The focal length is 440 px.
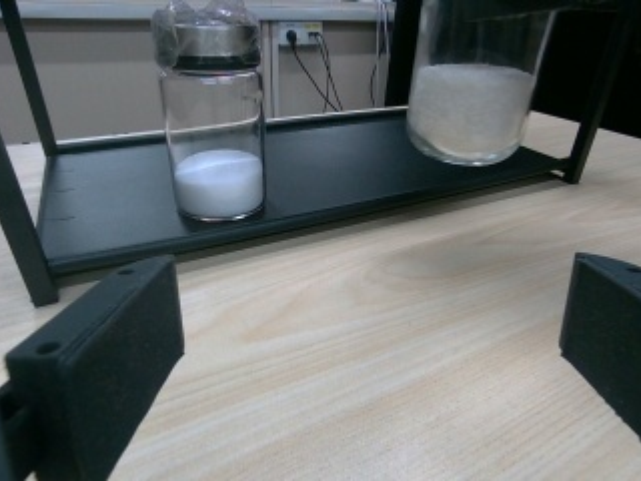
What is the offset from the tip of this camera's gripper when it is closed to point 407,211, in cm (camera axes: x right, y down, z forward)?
(4.8, -2.8, 19.3)

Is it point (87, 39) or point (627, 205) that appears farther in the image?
point (87, 39)

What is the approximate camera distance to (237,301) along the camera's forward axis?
21.4cm

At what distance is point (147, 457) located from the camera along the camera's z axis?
14.1cm

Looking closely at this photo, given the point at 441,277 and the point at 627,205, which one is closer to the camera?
the point at 441,277

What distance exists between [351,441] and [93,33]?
1.58m

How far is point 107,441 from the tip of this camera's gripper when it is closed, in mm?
70

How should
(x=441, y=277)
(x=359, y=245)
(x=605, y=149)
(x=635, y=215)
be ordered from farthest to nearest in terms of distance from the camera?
(x=605, y=149) → (x=635, y=215) → (x=359, y=245) → (x=441, y=277)

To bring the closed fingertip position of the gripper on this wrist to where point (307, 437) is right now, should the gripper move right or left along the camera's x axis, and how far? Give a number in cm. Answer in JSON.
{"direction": "left", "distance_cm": 1.8}

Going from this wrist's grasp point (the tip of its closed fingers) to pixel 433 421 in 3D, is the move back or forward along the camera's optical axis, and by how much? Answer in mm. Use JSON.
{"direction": "forward", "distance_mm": 40}

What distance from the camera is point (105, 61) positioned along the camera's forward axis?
1.41m

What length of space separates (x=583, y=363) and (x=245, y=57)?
209mm

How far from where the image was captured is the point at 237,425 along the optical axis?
152 mm

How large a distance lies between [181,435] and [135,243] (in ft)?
0.41

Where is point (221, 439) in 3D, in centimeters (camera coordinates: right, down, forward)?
(-3.3, 6.7, 14.7)

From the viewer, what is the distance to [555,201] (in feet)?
1.07

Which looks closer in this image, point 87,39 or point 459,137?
point 459,137

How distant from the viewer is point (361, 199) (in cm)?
29.8

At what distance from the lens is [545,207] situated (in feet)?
1.04

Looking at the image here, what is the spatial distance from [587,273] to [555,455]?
9.7cm

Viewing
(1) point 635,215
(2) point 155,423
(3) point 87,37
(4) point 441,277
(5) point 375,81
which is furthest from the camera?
(5) point 375,81

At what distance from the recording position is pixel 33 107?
0.34 metres

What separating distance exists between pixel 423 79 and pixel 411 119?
2.3 cm

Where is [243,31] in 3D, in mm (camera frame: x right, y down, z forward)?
(-39, -107, 222)

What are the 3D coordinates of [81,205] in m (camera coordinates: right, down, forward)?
(-0.152, -0.022, 0.281)

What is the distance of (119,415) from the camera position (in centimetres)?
6.7

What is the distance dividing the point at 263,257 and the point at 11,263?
13.6cm
